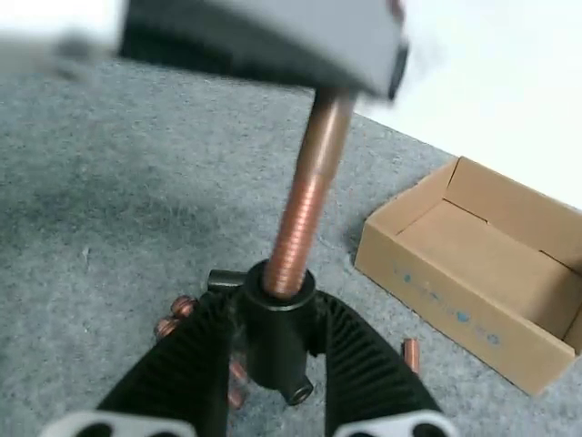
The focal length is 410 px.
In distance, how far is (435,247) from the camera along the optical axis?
361mm

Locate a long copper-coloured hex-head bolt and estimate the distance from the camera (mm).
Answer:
[314, 177], 100 mm

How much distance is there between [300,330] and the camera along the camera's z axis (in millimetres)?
112

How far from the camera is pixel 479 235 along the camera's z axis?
37.9 cm

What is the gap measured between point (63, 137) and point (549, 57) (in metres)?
0.499

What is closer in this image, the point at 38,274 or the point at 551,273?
the point at 38,274

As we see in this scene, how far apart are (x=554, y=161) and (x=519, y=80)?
0.093m

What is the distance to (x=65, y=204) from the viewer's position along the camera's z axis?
0.359 metres

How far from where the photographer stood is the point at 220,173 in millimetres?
417

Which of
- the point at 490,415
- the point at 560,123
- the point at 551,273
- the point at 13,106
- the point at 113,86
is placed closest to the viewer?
the point at 490,415

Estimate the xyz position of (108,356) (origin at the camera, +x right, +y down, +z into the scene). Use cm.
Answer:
(-12.1, 8.6, 25.8)

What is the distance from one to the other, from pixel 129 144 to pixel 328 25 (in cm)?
41.2

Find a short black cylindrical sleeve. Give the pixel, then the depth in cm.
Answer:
[275,340], 11.1 cm

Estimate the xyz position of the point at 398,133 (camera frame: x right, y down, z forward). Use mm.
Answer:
(123, -108, 521)

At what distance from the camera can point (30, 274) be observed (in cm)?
29.9

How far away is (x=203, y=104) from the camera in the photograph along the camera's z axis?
52.6 cm

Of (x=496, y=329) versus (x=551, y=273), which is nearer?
(x=496, y=329)

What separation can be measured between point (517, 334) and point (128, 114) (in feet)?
1.489

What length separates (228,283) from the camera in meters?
0.295
